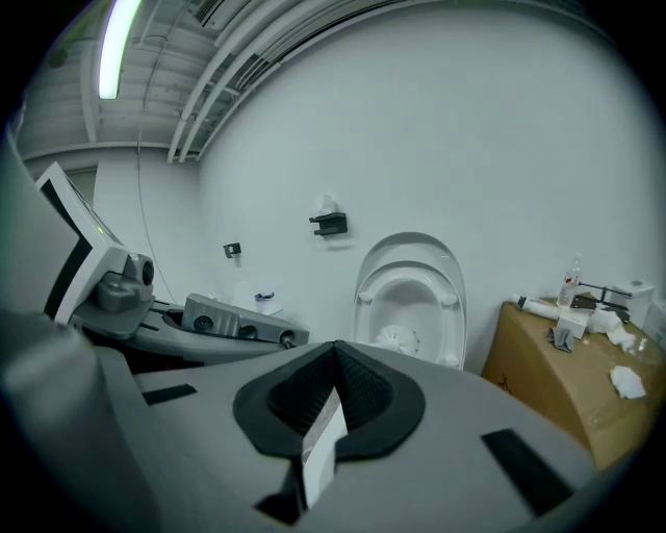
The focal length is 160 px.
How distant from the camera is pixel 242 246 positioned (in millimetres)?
1363

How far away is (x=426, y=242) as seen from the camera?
44.5cm

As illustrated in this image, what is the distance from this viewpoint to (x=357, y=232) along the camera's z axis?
0.789 metres

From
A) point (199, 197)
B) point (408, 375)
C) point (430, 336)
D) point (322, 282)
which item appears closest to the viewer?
point (408, 375)

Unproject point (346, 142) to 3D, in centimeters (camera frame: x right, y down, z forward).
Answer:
(5.7, -65.3, 70.6)

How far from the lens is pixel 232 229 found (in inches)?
55.70

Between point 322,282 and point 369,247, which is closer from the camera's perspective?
point 369,247

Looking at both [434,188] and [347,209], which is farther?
[347,209]

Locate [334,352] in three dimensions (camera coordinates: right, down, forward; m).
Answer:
(0.000, 0.059, 0.099)

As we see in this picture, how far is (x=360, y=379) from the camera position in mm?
74

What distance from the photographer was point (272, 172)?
1.003 m

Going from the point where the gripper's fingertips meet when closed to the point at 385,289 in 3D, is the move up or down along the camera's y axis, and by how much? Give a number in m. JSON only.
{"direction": "down", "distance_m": 0.033}

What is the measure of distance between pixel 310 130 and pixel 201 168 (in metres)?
2.149

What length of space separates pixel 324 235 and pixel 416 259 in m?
0.582

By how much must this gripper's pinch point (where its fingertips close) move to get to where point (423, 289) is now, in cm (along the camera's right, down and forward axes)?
(29.0, 2.7, 35.9)

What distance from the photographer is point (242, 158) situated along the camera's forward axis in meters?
1.151

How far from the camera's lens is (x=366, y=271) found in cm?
52.1

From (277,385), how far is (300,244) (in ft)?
3.215

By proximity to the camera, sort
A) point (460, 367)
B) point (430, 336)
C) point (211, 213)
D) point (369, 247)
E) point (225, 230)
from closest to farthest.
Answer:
point (460, 367), point (430, 336), point (369, 247), point (225, 230), point (211, 213)

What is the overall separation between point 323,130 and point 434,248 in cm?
88.4

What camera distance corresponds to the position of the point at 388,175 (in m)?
0.650

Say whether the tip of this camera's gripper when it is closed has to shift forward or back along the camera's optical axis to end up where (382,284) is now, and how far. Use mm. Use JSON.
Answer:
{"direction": "forward", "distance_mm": 360}

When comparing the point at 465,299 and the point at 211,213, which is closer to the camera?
the point at 465,299

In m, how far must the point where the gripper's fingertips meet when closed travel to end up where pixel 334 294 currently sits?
0.836

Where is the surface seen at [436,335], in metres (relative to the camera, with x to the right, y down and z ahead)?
(0.324, 0.225, 0.427)

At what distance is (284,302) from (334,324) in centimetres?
45.7

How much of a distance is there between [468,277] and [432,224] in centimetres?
28.3
